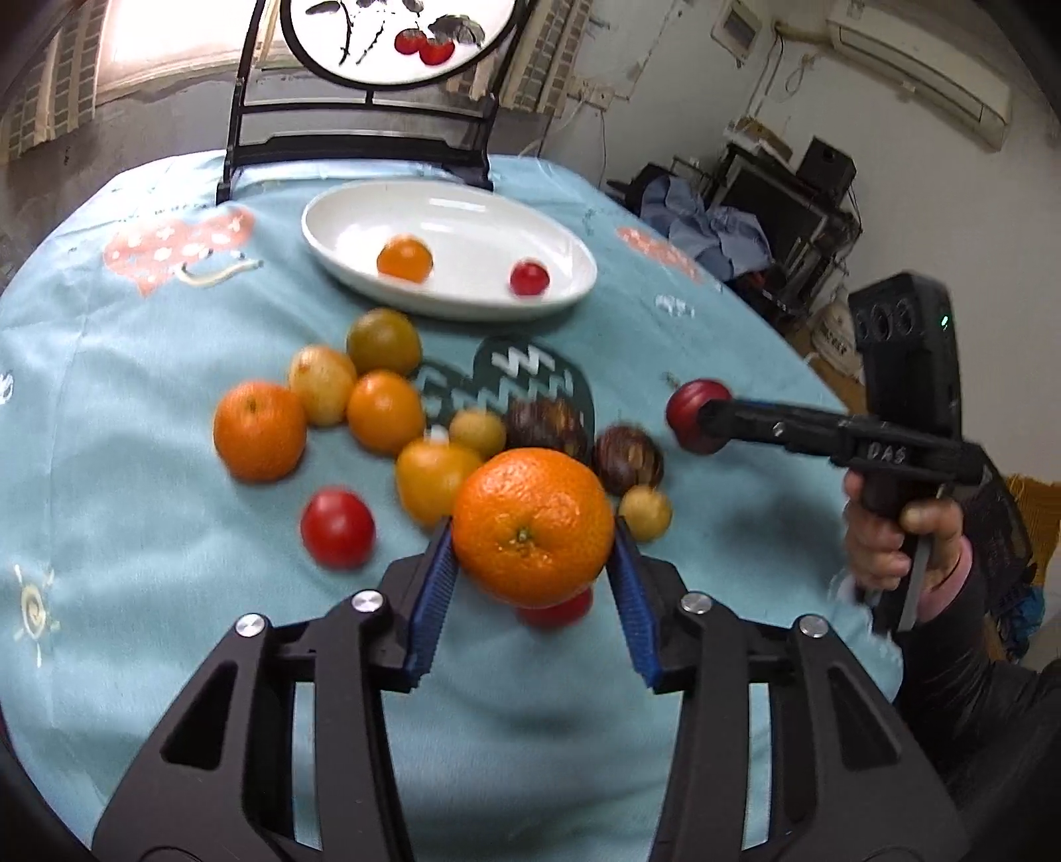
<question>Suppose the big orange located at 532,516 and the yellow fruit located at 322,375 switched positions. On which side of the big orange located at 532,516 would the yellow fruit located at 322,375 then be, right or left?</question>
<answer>Right</answer>
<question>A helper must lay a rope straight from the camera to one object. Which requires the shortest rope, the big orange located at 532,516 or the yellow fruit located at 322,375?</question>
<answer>The big orange</answer>
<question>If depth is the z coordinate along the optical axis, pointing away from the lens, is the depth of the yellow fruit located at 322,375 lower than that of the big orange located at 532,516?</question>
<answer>No</answer>
